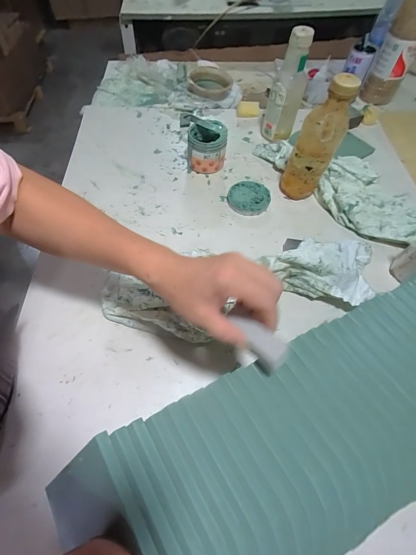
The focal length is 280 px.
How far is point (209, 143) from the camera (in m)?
0.56
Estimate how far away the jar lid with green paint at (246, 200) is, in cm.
56.2
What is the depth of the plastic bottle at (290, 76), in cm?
58.4
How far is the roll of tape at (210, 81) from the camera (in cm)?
76.6
